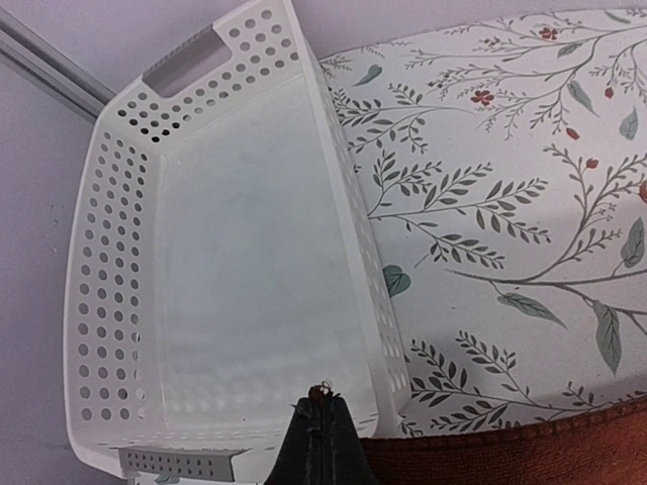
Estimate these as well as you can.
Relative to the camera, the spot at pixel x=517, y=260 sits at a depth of 6.5 inches.
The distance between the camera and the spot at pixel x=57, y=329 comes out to 10.1 inches.
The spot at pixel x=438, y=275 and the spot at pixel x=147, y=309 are 8.8 inches apart.
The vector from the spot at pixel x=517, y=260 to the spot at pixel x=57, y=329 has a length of 14.9 inches.
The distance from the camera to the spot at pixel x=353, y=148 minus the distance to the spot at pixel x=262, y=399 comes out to 1.4 inches.
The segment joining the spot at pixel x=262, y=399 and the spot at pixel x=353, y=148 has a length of 7.0 inches.
